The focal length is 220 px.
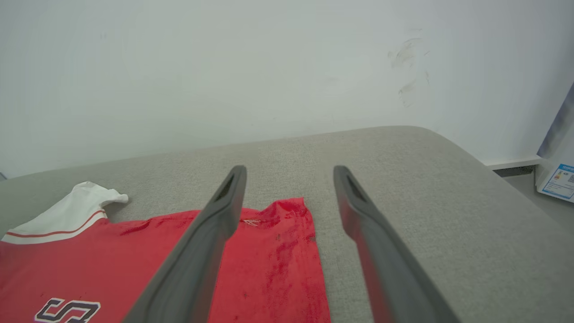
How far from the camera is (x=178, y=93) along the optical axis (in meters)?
0.59

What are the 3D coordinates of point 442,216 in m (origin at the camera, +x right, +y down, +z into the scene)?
(0.183, 0.067, 0.251)

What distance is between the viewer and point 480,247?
8.50 inches

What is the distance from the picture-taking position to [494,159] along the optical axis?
713 millimetres

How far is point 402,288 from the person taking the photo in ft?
0.19

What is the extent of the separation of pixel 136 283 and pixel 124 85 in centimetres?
55.7

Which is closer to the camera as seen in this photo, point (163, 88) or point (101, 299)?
point (101, 299)

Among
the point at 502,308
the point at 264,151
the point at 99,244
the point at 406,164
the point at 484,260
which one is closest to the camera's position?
the point at 502,308

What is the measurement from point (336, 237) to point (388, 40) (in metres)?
0.51

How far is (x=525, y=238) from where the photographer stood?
219 millimetres

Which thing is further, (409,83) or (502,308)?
(409,83)

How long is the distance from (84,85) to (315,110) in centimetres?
63.4

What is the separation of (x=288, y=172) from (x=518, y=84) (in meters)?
0.73

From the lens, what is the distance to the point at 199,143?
0.66 metres

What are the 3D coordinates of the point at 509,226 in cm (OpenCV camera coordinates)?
(25.1, 7.5, 23.4)

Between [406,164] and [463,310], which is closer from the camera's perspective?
[463,310]

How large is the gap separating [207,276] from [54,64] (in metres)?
0.81

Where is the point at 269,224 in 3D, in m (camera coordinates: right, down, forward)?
(-0.018, 0.076, 0.253)

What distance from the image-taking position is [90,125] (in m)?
0.64

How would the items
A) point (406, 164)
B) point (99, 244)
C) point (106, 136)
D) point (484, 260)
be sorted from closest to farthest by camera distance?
point (484, 260) < point (99, 244) < point (406, 164) < point (106, 136)

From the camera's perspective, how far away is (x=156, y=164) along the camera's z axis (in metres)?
0.43

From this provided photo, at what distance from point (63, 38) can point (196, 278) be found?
77.2cm

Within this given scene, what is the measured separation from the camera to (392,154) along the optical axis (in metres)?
0.36
